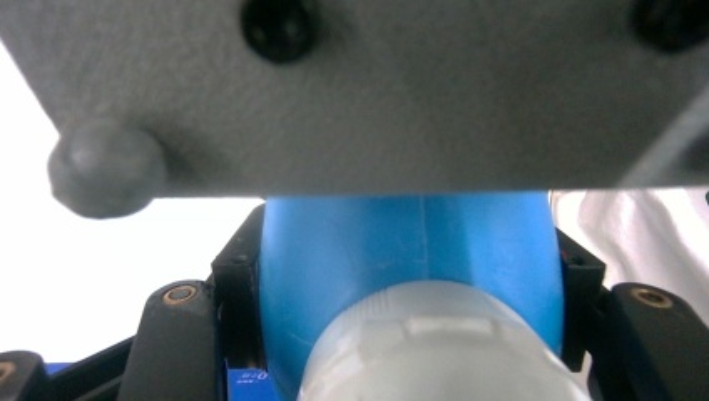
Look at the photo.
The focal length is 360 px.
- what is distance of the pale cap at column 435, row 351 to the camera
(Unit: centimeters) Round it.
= 5
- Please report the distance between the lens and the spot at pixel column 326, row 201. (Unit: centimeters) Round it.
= 7
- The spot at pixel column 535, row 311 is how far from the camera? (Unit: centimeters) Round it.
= 7
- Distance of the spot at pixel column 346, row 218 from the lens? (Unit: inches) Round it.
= 3
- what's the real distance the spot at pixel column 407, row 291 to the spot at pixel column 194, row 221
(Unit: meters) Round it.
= 0.30
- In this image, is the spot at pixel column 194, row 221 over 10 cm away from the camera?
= Yes.
